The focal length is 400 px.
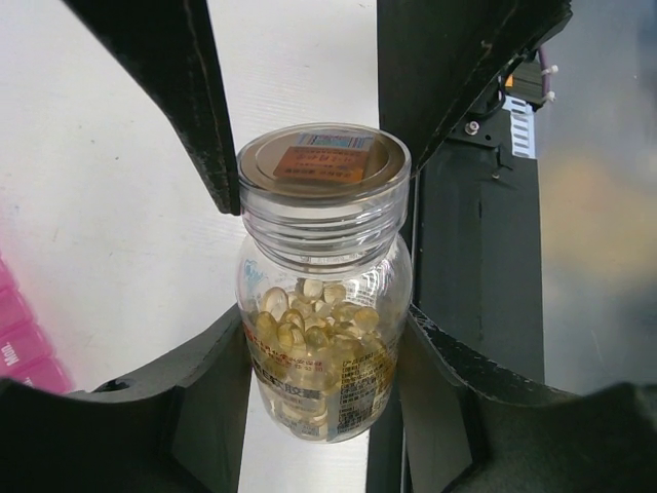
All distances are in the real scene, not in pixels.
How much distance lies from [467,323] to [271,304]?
302 millimetres

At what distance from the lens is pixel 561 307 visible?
0.40 meters

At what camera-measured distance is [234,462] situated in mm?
94

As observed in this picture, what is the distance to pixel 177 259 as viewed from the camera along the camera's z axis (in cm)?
32.7

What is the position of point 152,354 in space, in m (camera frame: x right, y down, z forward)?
(-0.137, 0.078, 0.308)

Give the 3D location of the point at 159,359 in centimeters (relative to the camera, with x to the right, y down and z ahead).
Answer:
(-3.6, 2.3, 8.5)

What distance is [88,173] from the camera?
0.33m

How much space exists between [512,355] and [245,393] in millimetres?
335

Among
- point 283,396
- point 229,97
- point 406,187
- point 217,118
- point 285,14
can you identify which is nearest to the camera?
point 217,118

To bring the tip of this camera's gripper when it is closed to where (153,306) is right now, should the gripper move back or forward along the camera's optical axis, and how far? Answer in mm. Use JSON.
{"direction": "forward", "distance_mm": 166}

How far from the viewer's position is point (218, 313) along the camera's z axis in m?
0.33

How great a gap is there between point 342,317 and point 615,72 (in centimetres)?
56.7

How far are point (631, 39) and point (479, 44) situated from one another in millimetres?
617

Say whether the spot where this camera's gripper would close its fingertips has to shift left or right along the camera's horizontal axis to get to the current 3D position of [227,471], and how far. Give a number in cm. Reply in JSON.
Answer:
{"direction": "left", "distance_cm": 2.1}

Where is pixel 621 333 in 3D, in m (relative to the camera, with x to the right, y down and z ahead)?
(0.295, 0.082, 0.405)

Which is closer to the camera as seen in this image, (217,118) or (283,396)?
(217,118)

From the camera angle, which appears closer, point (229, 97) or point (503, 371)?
point (503, 371)

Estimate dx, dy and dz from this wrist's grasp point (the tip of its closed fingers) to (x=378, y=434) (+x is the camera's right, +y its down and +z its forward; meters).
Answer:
(0.041, 0.134, 0.183)

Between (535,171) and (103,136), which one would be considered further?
(535,171)

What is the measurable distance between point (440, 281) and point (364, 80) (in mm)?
214

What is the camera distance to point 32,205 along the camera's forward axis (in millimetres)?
311

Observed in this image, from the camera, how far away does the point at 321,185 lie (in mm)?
84

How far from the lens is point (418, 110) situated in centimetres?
8.8

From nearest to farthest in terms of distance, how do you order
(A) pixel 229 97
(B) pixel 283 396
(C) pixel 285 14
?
(B) pixel 283 396 < (A) pixel 229 97 < (C) pixel 285 14

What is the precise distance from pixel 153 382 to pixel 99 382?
0.28 m

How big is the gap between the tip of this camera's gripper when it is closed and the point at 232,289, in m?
0.20

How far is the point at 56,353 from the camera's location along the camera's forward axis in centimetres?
29.4
